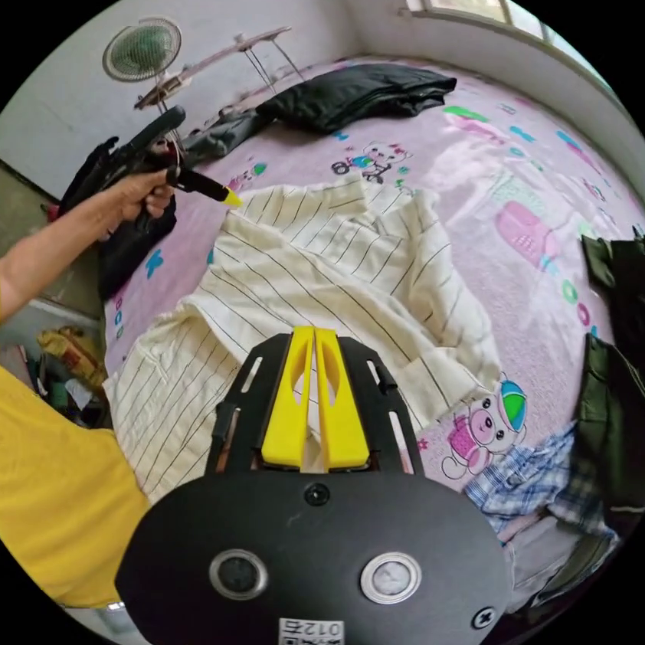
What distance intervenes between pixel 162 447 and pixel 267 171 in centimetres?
58.6

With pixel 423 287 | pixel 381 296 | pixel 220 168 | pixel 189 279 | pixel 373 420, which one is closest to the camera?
pixel 373 420

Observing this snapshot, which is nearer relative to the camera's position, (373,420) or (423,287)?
(373,420)

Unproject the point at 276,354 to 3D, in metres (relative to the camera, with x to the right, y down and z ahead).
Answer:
(-0.020, 0.014, 0.094)

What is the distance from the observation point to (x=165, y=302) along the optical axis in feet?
1.193

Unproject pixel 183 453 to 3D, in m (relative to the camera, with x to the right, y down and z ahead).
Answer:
(-0.203, 0.193, 0.240)

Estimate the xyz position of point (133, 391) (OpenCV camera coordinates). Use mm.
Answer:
(-356, 129, 296)

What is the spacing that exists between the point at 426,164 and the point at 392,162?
6.3 cm

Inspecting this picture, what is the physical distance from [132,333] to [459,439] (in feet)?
2.042

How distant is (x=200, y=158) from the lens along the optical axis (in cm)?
54.4

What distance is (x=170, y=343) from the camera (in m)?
0.307

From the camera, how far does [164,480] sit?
23.5 centimetres

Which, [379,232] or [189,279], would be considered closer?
[379,232]

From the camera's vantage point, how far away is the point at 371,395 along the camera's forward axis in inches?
3.05

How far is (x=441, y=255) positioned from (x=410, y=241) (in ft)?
0.229

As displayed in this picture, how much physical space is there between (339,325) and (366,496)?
202mm

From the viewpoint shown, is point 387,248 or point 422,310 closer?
point 422,310

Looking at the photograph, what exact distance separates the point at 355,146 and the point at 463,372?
1.527ft

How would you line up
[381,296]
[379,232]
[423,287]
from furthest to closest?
[379,232]
[381,296]
[423,287]

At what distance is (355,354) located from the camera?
9.7 cm

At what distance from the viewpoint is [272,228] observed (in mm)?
299

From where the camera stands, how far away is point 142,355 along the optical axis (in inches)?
12.38

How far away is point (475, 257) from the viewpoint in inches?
9.51
